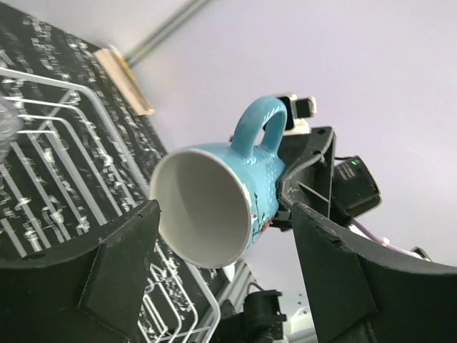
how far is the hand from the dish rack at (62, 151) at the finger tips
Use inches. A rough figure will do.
~17 in.
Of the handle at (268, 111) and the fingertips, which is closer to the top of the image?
The handle at (268, 111).
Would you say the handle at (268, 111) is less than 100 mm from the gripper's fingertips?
Yep.
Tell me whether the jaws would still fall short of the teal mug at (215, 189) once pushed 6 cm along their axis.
Nope.
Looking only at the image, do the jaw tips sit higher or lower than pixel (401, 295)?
Higher.
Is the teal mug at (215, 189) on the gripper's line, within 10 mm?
Nope.
